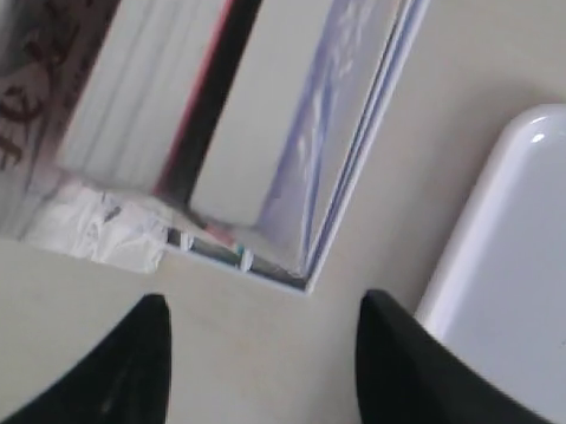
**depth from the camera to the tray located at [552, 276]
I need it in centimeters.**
I'd say 28.6 cm.

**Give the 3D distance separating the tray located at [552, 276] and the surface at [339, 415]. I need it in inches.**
4.7 in or so.

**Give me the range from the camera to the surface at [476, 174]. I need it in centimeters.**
Maybe 29.7 cm.

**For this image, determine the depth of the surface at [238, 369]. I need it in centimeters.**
I'd estimate 28.4 cm.

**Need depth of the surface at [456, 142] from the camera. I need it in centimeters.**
30.0 cm or so.

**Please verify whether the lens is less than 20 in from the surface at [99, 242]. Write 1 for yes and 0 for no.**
1

